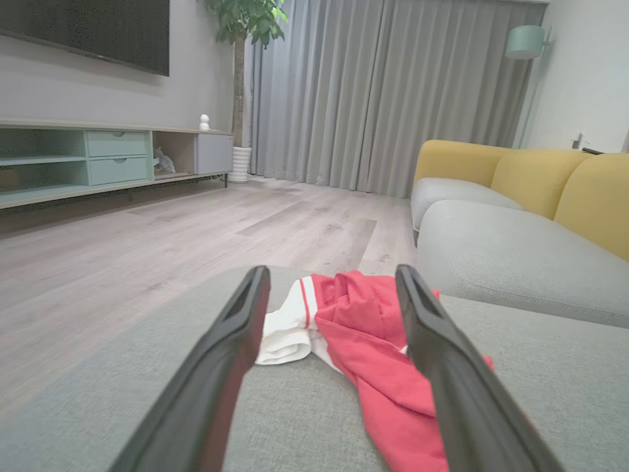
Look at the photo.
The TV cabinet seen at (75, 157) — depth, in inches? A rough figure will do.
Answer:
65 inches.
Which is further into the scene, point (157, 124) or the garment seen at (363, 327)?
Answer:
Point (157, 124).
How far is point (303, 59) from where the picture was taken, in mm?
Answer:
3558 millimetres.
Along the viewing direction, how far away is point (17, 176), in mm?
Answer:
1608 millimetres.
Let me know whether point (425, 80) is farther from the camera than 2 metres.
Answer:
Yes.
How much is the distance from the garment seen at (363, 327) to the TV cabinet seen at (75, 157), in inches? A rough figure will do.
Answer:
75 inches.
